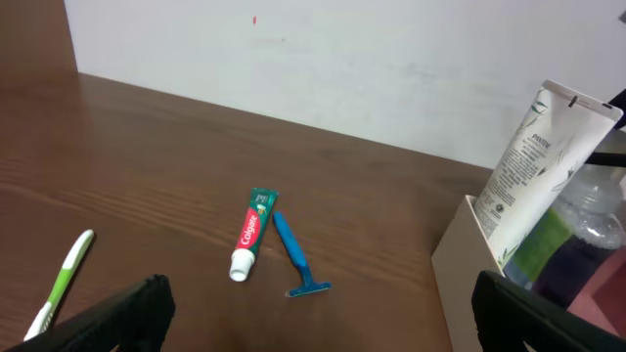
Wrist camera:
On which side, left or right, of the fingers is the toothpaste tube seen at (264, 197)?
Pretty sure it's left.
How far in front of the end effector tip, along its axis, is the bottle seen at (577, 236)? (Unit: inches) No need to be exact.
5 in forward.
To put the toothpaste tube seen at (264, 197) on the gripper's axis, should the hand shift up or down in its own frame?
Shift down.
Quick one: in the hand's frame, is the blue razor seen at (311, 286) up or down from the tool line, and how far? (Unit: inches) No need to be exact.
Move the gripper 6 in down.
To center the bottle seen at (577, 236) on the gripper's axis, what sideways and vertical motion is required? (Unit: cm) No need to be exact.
Move 21 cm to the right and 8 cm down.
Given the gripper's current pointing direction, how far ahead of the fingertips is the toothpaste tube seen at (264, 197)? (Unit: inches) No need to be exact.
10 in forward.
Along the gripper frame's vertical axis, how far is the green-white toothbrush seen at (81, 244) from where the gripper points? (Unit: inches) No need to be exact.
Move 4 in down.
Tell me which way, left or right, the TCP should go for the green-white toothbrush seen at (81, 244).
Should be left.
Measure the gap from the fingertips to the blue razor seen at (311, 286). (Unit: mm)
About 209 mm straight-line.
